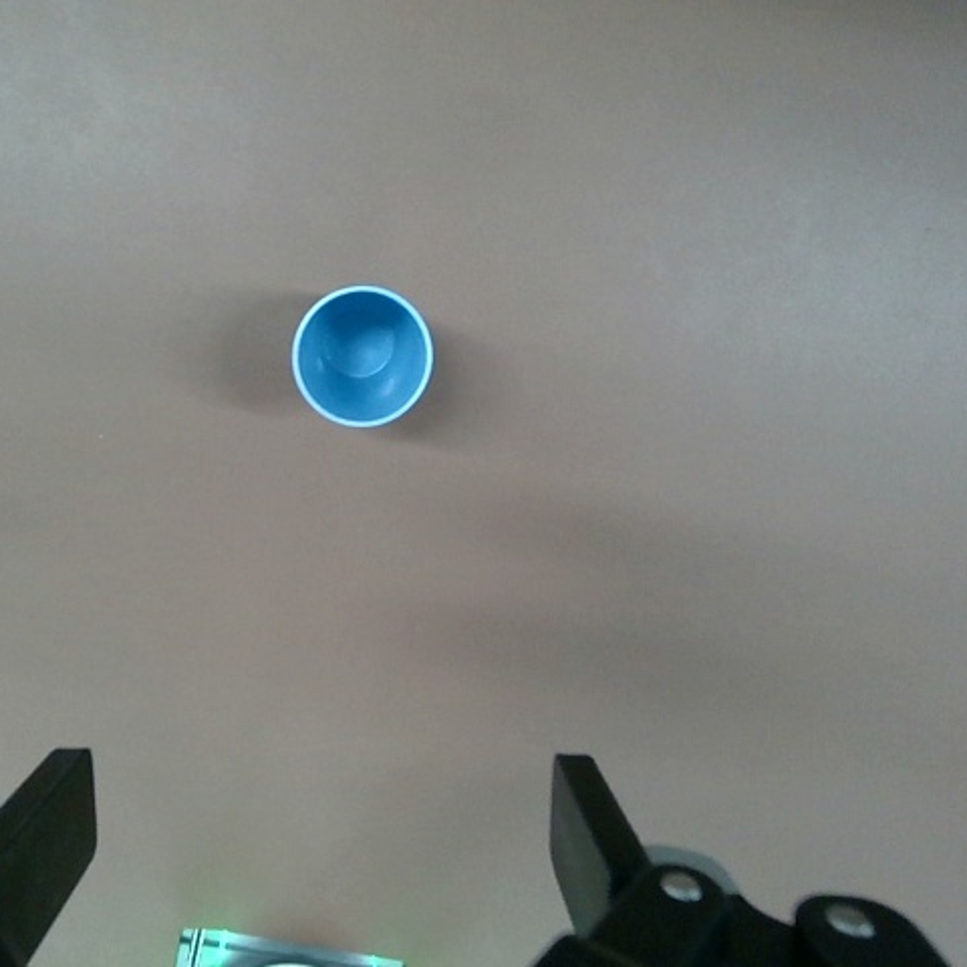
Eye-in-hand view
**Which way, up or down in its own camera frame, should the end effector shift to point directly at the light-blue cup?**
For the fingers to point right at the light-blue cup, the wrist-cam view says move up.

**If the end effector travels 0.5 metres straight along where it's pointed, does it stop short of the light-blue cup?**
No

